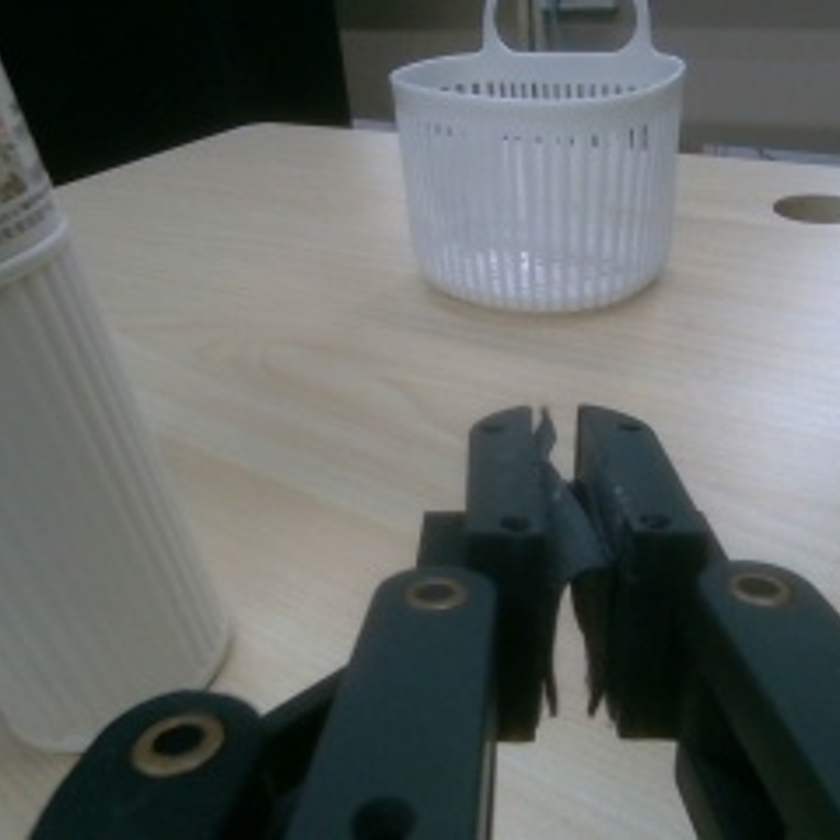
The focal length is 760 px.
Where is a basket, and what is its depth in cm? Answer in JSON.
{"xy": [533, 131], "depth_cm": 28.8}
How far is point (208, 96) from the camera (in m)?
1.25
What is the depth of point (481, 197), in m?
0.32
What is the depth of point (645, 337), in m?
0.32
